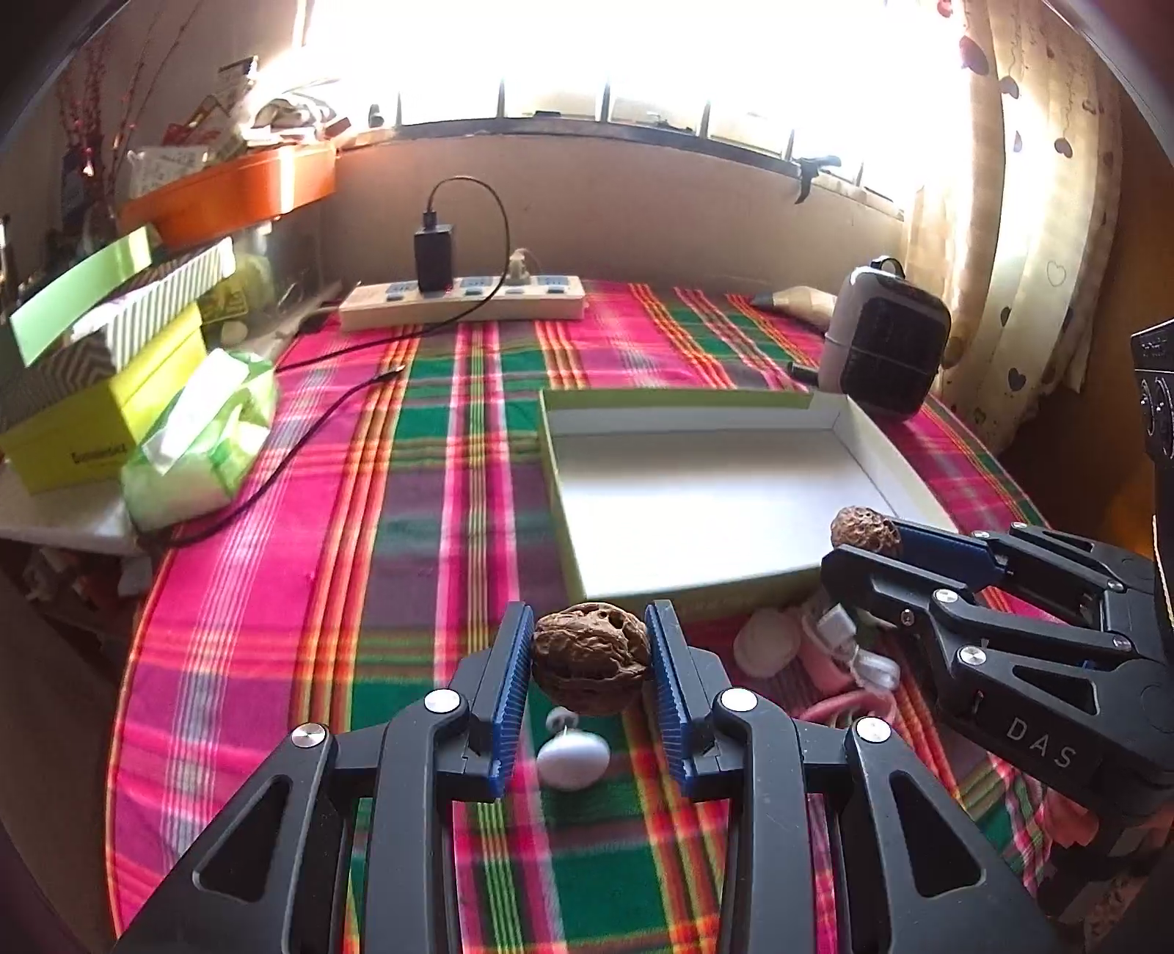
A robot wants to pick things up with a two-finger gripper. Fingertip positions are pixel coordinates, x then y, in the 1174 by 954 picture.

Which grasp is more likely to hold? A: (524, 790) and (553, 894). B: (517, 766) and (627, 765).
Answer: B

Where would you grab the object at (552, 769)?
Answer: [[494, 779], [646, 746]]

